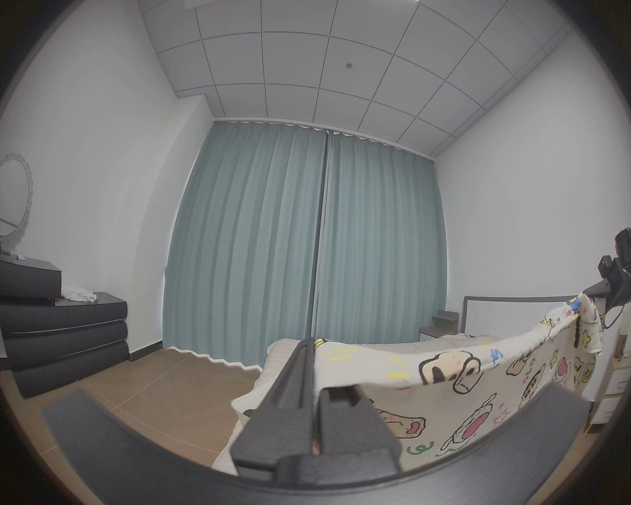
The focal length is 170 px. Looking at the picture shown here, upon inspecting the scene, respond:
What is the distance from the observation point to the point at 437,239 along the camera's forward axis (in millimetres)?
1955

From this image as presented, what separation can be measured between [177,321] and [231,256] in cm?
92.7

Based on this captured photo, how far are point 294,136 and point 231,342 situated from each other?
2492 millimetres

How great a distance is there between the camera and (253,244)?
5.418ft

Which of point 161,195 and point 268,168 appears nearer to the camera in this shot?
point 161,195

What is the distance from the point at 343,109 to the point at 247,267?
2129 millimetres

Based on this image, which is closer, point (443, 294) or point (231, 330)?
point (231, 330)

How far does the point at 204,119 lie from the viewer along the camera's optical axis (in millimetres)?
1571

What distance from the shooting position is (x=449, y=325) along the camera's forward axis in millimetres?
1593

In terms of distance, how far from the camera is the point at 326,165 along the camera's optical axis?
1.891 meters

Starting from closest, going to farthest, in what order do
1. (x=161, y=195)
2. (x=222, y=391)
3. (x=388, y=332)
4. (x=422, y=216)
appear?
1. (x=222, y=391)
2. (x=161, y=195)
3. (x=388, y=332)
4. (x=422, y=216)

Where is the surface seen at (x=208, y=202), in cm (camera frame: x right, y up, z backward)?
(-115.7, 54.4, -164.0)

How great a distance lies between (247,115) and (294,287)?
7.494 ft

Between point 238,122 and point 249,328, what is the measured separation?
259.0 cm

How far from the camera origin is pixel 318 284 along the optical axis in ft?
5.405

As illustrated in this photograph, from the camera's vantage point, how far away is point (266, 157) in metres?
1.814

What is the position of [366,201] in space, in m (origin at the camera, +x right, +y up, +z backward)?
(0.599, 0.597, -1.885)

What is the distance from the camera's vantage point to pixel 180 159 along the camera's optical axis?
1395 mm

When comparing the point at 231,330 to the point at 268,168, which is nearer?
the point at 231,330

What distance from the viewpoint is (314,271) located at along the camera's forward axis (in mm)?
1685

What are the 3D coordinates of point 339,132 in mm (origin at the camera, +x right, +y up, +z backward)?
(340, 1634, -2010)

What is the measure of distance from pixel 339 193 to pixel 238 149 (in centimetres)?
136.0

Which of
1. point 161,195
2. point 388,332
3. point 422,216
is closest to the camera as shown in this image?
point 161,195
